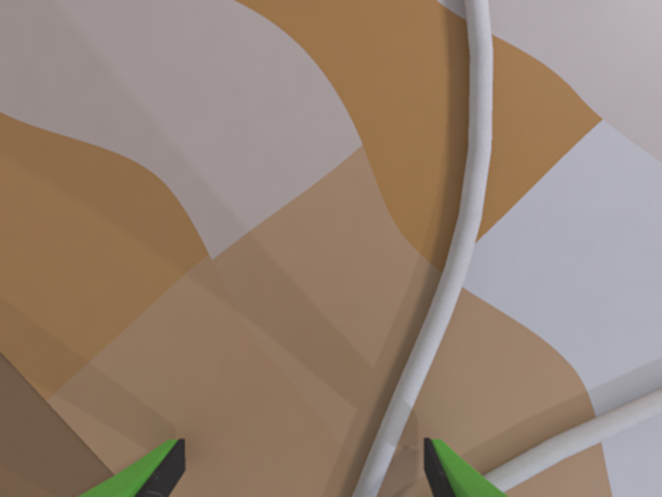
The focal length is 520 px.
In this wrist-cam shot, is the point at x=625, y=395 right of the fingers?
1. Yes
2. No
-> 1
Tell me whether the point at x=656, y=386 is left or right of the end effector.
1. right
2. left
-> 1
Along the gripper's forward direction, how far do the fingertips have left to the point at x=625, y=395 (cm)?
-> 0.5 cm
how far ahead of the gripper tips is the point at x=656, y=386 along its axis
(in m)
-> 0.005 m
